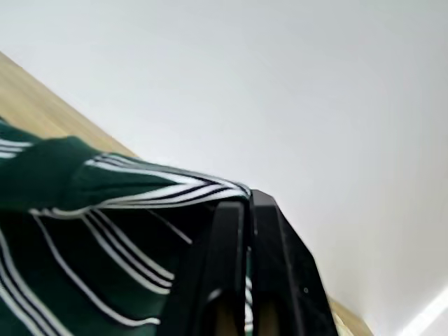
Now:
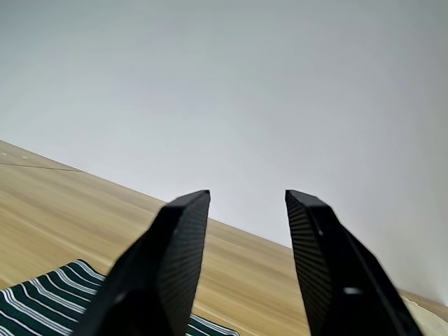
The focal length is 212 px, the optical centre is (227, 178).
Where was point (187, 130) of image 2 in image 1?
[168, 99]
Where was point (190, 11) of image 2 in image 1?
out of view
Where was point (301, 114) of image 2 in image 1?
[309, 133]
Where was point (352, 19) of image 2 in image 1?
[408, 47]
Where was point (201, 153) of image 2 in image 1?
[176, 134]
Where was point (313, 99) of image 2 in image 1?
[329, 120]
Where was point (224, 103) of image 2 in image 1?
[226, 83]
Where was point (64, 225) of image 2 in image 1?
out of view
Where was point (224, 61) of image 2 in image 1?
[244, 29]
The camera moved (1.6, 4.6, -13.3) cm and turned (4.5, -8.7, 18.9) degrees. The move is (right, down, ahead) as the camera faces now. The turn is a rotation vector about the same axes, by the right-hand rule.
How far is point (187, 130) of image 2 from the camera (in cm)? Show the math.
In image 1: (168, 99)
Lens distortion: small
Without the rotation = (168, 99) rotated by (-4.5, 8.7, -18.9) degrees = (184, 136)
Disparity in y = 136 - 130 = 6 px, too small to triangulate
Depth by eye: about 67.8 cm
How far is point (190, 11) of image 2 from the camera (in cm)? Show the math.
In image 1: out of view, so can't triangulate
Depth by eye: about 61.2 cm
